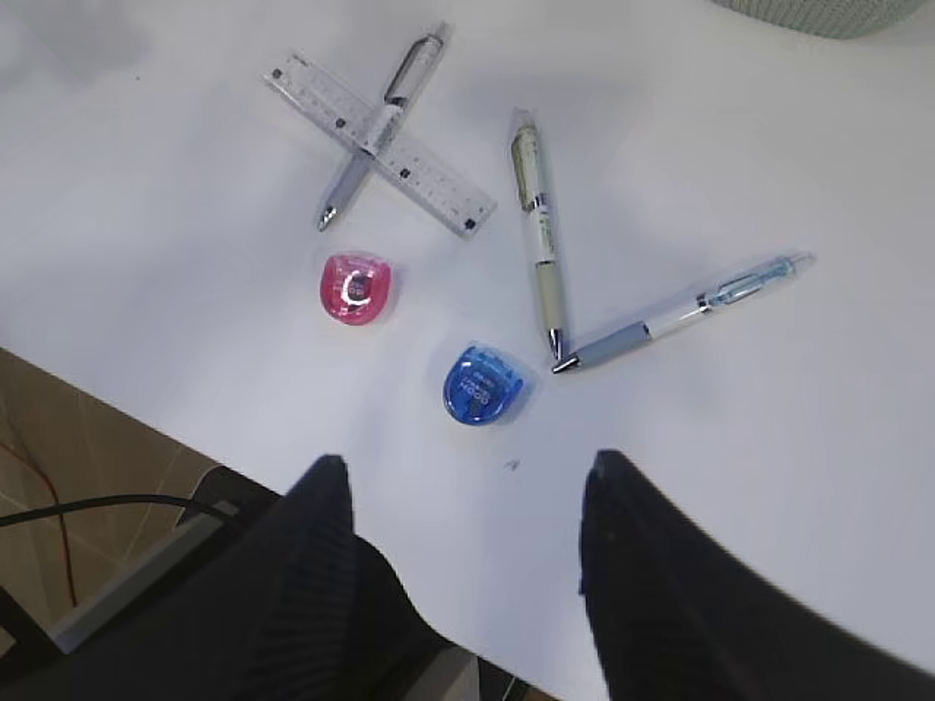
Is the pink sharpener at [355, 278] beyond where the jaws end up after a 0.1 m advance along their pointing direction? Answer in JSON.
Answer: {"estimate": true}
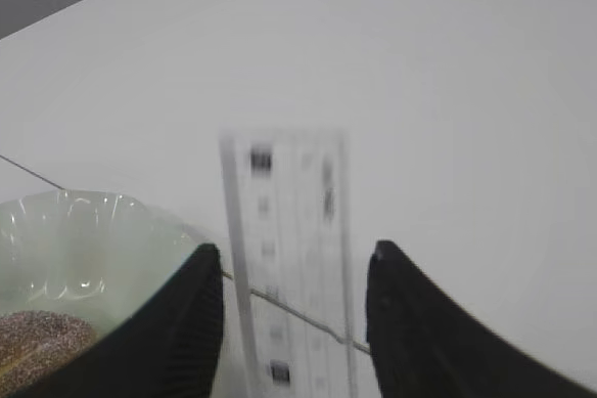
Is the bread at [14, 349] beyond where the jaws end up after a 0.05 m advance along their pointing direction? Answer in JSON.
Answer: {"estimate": true}
